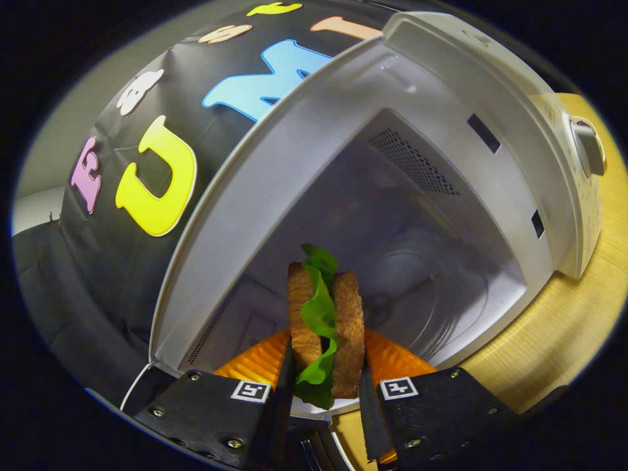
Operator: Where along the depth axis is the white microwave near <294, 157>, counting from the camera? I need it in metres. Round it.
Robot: 0.07 metres
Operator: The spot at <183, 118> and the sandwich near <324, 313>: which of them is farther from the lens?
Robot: The spot at <183, 118>
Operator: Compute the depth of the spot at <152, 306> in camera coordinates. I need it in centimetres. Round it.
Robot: 49 centimetres
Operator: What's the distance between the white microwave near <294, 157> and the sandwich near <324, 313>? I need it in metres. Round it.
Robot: 0.09 metres
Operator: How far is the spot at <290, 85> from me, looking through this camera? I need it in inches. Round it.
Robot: 14 inches
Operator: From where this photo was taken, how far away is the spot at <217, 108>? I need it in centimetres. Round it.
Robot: 38 centimetres
